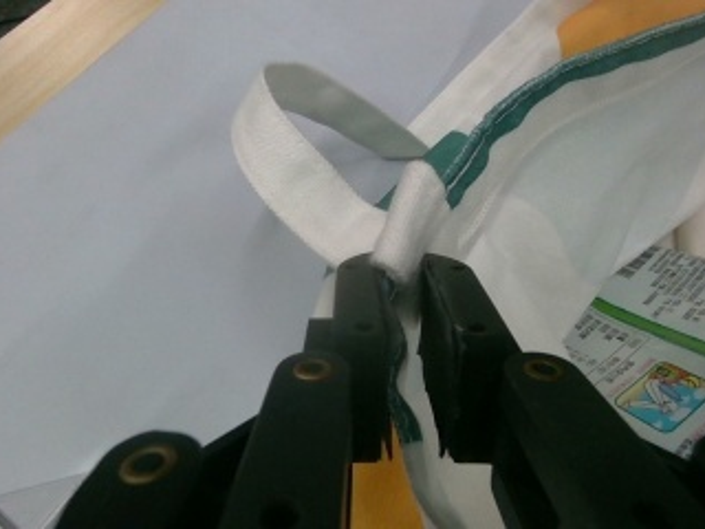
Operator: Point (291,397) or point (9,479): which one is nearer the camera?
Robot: Point (291,397)
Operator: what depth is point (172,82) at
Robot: 10.1 inches
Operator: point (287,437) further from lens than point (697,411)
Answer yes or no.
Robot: No
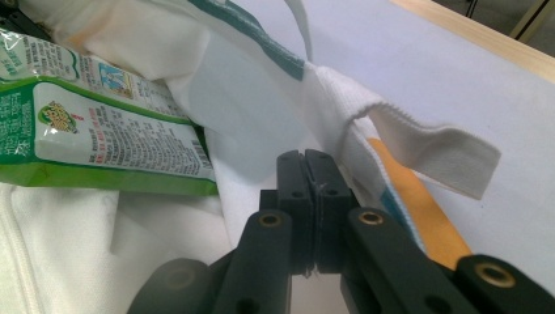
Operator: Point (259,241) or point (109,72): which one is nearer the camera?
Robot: Point (259,241)
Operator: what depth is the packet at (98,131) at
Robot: 5.8 inches
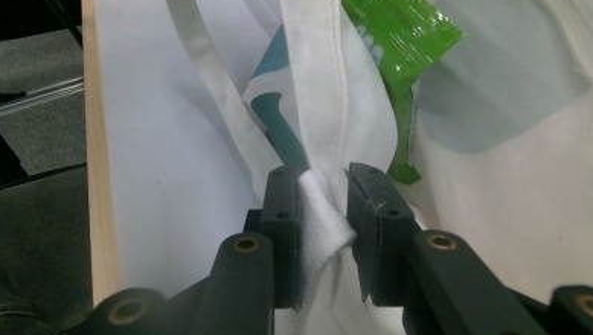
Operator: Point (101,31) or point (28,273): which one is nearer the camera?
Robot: Point (28,273)
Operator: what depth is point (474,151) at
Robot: 8.4 inches
